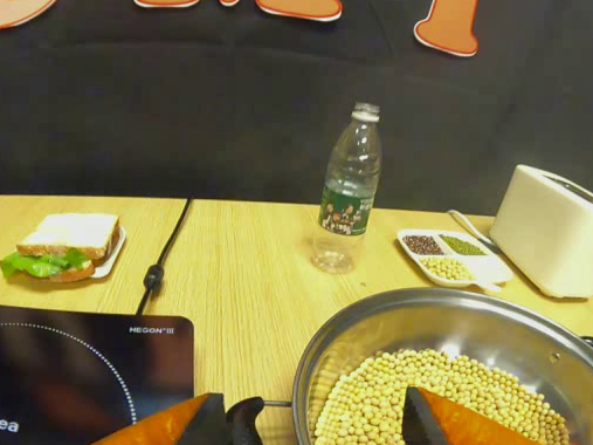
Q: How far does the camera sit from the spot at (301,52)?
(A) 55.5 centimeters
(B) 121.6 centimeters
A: A
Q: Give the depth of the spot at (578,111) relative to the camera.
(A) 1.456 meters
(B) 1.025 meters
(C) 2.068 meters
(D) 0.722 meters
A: D
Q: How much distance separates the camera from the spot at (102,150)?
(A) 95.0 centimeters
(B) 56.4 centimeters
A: B
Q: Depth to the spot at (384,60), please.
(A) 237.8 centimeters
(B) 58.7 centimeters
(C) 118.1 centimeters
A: B
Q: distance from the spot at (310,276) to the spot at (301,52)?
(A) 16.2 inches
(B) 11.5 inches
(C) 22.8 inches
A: A
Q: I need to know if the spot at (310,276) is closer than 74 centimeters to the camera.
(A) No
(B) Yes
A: B
